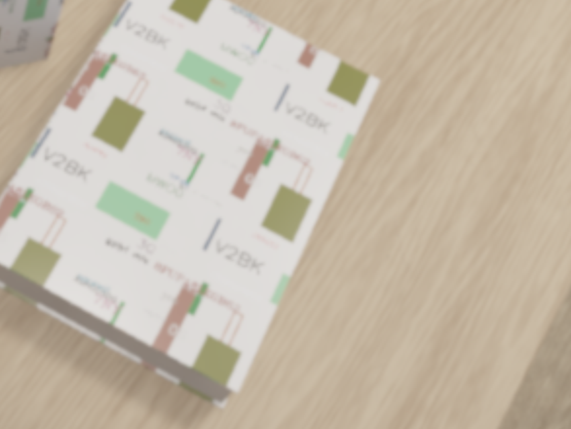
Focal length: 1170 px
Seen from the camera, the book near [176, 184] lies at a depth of 24.0 in.
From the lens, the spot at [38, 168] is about 23.1 in away.
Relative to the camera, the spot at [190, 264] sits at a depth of 23.2 in.
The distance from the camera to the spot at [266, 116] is 25.5 in.
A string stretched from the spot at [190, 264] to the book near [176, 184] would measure 1.8 in.
